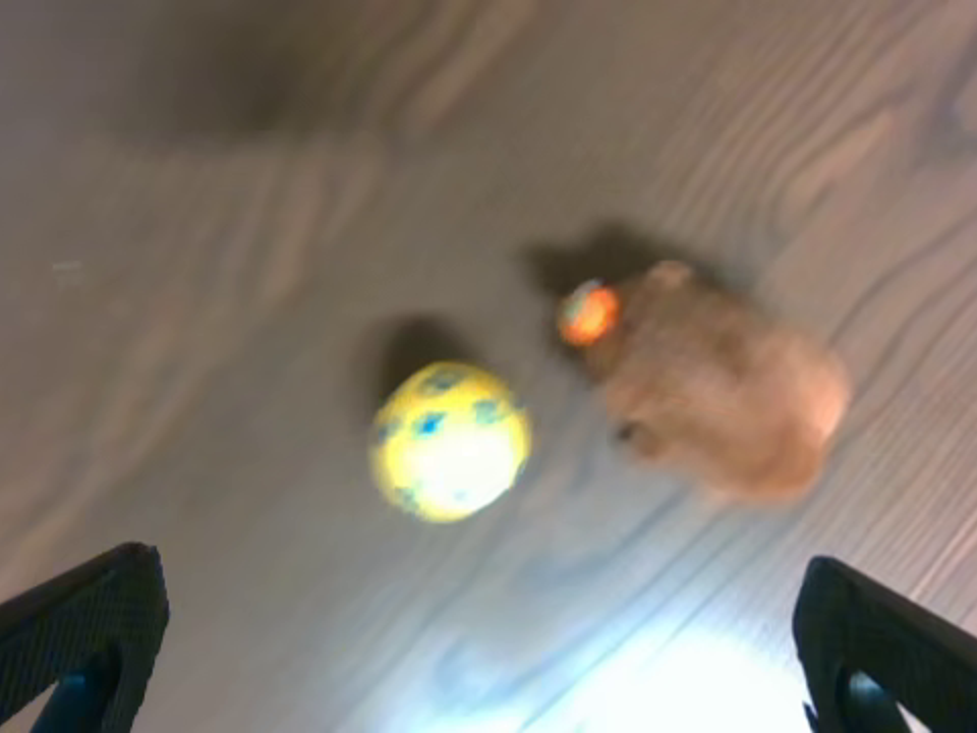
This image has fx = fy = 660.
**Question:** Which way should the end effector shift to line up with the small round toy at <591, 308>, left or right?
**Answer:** right

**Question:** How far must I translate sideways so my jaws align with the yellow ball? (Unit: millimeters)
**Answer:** 9 millimeters left

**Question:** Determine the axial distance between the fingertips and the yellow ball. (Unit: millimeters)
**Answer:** ~165 millimeters

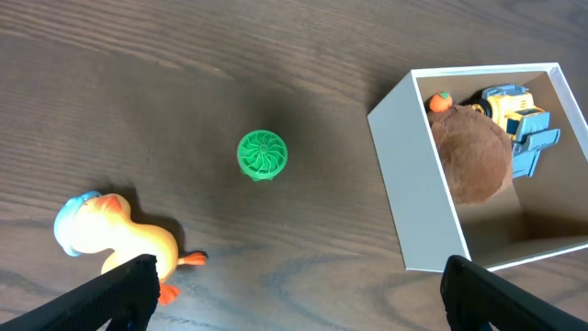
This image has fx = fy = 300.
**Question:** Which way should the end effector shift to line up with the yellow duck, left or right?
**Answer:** left

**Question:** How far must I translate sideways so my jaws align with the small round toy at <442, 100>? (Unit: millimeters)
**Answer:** 162 millimeters right

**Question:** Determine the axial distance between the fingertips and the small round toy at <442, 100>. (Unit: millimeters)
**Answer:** ~257 millimeters

